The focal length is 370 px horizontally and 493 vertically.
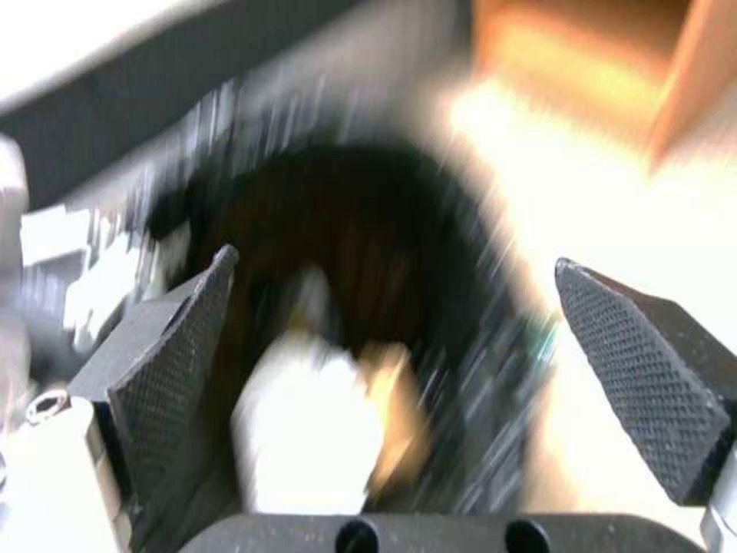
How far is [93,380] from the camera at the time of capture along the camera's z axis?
0.236 ft

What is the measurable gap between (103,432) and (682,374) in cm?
10.8

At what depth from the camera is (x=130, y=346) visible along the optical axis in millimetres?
79

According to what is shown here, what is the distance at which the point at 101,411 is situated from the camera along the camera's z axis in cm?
6.6

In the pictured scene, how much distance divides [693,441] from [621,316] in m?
0.025

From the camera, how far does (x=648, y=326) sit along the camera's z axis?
80 millimetres

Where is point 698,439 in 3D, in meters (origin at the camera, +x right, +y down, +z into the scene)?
(0.061, 0.022, 0.068)

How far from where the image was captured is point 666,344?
0.246ft

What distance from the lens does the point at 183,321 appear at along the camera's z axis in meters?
0.087

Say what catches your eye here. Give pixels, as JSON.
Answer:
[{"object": "bin", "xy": [368, 200]}]

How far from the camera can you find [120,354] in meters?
0.078

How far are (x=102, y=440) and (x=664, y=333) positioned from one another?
4.36 inches

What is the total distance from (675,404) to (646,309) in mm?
17

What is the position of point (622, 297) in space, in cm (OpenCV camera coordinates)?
(6.0, 0.3, 8.8)

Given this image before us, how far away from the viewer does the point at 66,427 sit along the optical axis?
6.1 cm
